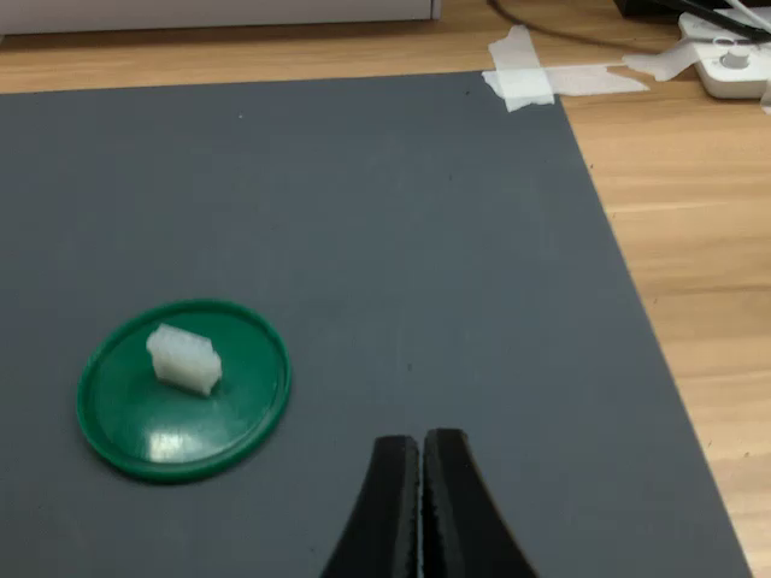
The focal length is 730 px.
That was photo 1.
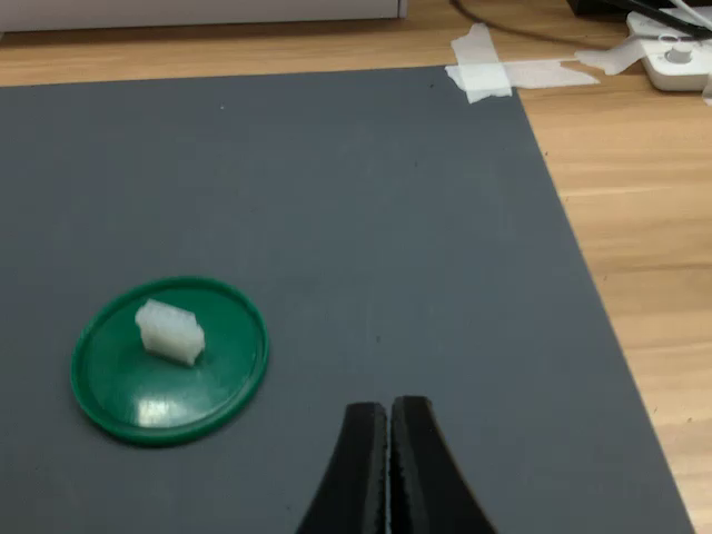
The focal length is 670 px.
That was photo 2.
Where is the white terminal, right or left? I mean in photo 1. left
